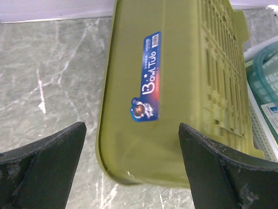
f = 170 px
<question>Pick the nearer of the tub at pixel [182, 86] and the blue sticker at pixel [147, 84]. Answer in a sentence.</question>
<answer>Between the tub at pixel [182, 86] and the blue sticker at pixel [147, 84], the one closer to the camera is the tub.</answer>
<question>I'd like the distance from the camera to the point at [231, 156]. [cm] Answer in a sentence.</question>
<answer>Along the camera's viewing axis, the point at [231, 156] is 8.0 centimetres out.</answer>
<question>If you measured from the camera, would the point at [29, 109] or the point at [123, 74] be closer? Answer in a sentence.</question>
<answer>Between the point at [123, 74] and the point at [29, 109], the nearer to the camera turns out to be the point at [123, 74].</answer>
